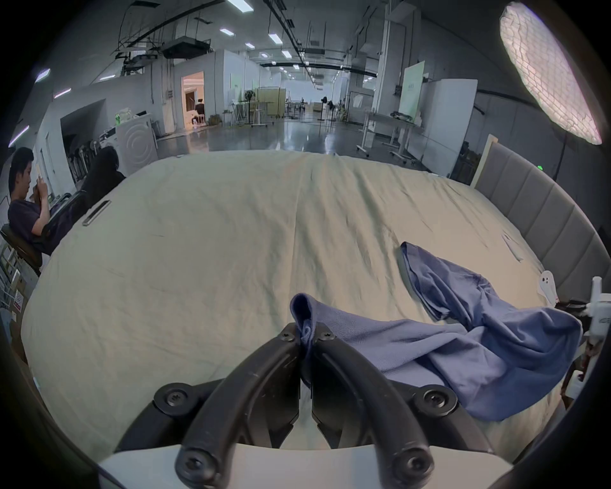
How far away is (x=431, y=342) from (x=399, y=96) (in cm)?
618.2

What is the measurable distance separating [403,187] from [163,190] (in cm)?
81.7

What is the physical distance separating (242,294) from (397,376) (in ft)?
0.743

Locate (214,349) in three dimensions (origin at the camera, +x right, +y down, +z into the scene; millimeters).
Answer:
(-109, 124, 177)

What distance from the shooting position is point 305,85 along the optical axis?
4.786 meters

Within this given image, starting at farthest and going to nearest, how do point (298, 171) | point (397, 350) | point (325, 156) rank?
point (325, 156) > point (298, 171) > point (397, 350)

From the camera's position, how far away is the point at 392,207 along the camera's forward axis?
44.6cm

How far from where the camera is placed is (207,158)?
0.679 m

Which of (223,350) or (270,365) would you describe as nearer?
(270,365)

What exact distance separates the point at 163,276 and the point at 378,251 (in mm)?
381

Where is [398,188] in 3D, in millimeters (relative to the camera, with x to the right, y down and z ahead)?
(317, -192, 549)

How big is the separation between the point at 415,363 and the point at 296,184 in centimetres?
48.4

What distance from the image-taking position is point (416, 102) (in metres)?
2.309

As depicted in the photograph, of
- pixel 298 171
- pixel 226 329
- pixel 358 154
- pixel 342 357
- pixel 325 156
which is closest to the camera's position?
pixel 342 357

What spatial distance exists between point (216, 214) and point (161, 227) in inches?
5.46

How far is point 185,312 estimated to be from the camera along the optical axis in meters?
0.203

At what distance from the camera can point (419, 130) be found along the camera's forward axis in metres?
2.715

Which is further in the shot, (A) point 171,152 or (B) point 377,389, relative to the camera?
(A) point 171,152

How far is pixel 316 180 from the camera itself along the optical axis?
520mm

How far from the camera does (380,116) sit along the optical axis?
2.178 meters

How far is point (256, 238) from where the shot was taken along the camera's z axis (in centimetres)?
32.0

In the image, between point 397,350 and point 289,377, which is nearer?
point 289,377

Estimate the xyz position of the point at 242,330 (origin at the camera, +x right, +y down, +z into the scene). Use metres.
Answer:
(-0.077, 0.105, 0.199)
